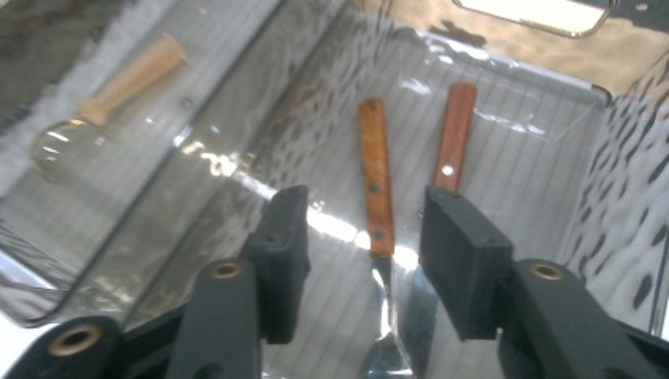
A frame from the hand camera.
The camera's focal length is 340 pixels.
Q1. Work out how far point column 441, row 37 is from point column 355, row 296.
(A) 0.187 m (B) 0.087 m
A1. A

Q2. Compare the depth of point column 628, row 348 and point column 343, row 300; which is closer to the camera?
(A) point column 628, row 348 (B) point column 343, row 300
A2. A

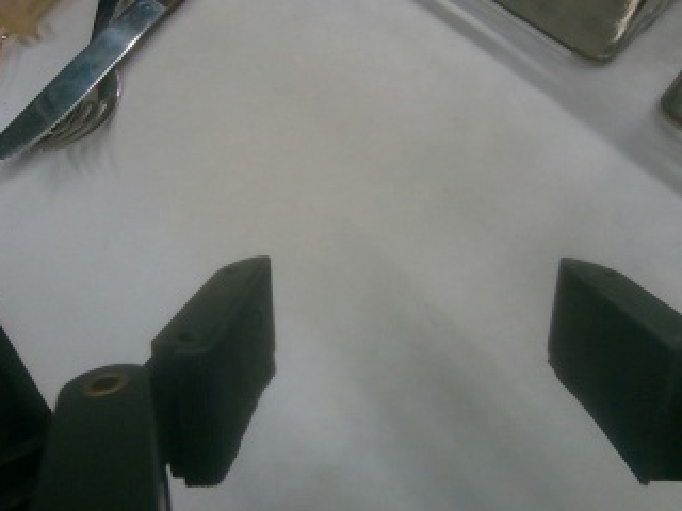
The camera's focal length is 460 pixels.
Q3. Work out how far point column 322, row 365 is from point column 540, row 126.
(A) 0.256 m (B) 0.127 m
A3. B

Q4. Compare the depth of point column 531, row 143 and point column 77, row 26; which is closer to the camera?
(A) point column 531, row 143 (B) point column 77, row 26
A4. A

